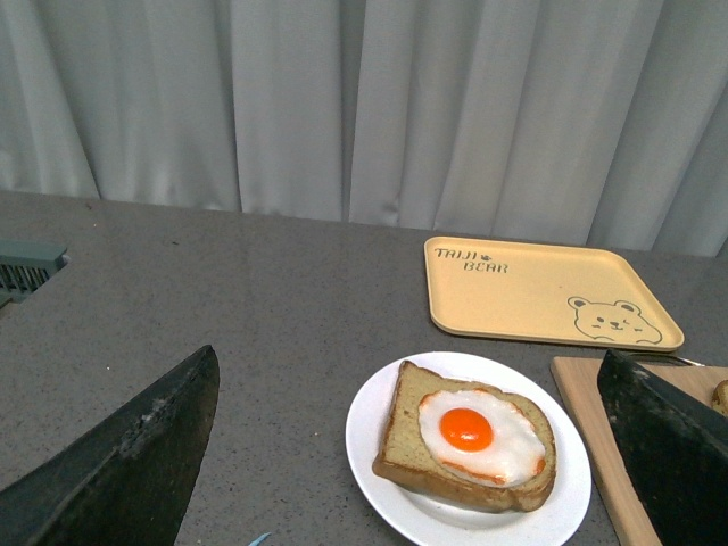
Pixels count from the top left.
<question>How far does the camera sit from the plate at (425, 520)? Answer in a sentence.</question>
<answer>In camera coordinates, the plate at (425, 520) has a depth of 325 mm.</answer>
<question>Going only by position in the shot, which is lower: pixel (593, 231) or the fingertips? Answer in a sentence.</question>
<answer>In the shot, the fingertips appear lower than pixel (593, 231).</answer>
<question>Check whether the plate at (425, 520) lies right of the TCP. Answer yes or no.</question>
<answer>yes</answer>
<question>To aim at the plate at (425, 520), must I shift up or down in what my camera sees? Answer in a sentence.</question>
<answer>For pointing at the plate at (425, 520), the required shift in the wrist image is down.</answer>
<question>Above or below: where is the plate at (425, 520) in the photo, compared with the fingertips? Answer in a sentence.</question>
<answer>In the photo, the plate at (425, 520) is below the fingertips.</answer>
